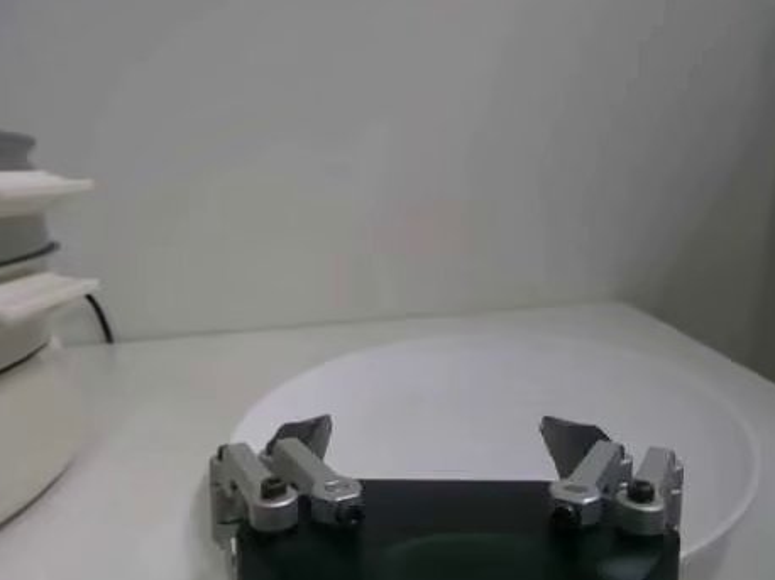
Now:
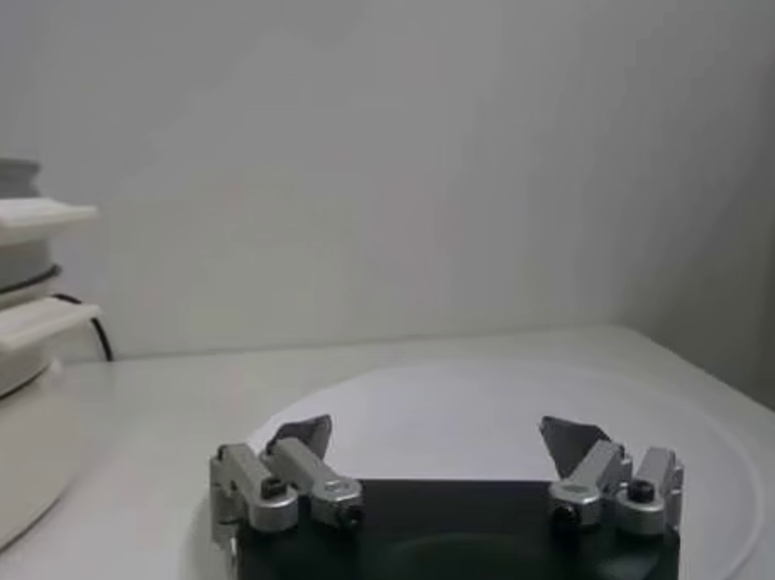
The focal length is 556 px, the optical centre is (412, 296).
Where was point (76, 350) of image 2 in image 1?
[76, 331]
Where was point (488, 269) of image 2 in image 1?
[486, 246]
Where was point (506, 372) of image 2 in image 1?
[505, 346]
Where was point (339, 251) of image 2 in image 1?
[337, 229]
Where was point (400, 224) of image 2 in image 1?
[397, 201]
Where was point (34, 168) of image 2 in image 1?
[29, 143]
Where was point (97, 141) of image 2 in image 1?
[91, 119]
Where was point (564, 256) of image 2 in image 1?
[562, 232]
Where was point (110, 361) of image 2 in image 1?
[110, 342]
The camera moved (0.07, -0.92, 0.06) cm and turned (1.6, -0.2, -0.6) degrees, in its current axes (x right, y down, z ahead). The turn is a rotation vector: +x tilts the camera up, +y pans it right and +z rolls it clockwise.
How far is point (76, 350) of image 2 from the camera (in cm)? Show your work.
Match in image 1: (76, 331)
Lens distortion: small
With the camera's turn undone = (76, 331) rotated by (-1.6, 0.2, 0.6) degrees = (78, 343)
Disparity in y = 343 − 350 = -7 px, too small to triangulate
Estimated depth ≈ 67.3 cm
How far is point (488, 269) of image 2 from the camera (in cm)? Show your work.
Match in image 1: (486, 246)
Lens distortion: small
With the camera's turn undone = (486, 246) rotated by (-1.6, 0.2, 0.6) degrees = (488, 262)
Disparity in y = 262 − 269 = -7 px, too small to triangulate
Estimated depth ≈ 69.6 cm
